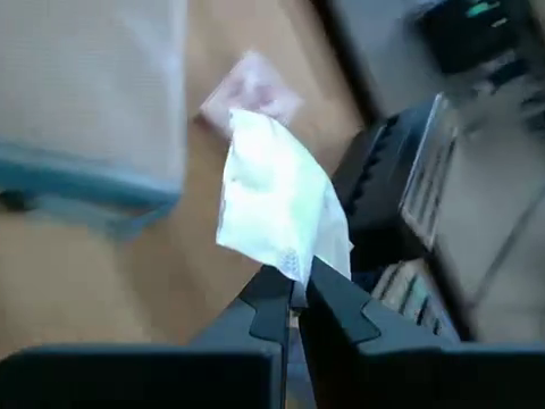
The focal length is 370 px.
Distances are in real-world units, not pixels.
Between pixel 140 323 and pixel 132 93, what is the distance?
0.490 feet

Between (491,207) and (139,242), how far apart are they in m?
3.10

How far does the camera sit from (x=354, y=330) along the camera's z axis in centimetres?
6.3

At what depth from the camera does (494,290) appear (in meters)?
2.48

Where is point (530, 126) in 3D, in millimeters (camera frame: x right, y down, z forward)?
(2632, -792, 3812)

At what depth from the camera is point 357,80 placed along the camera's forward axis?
1.385ft

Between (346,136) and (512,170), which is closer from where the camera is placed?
(346,136)

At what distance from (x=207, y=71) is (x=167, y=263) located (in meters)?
0.16

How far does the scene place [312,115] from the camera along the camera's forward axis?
1.218 feet

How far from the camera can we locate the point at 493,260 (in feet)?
8.48

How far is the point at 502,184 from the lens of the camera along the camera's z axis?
10.049ft

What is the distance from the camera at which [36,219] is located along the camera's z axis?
19.1 centimetres

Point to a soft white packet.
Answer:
(277, 199)

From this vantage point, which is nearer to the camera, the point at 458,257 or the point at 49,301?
the point at 49,301

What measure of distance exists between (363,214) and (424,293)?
9.2cm

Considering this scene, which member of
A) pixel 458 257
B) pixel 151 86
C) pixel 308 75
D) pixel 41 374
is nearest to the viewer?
pixel 41 374

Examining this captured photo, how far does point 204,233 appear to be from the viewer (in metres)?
0.26

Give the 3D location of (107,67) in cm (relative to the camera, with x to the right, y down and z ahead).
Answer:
(-10.9, -9.1, 23.9)
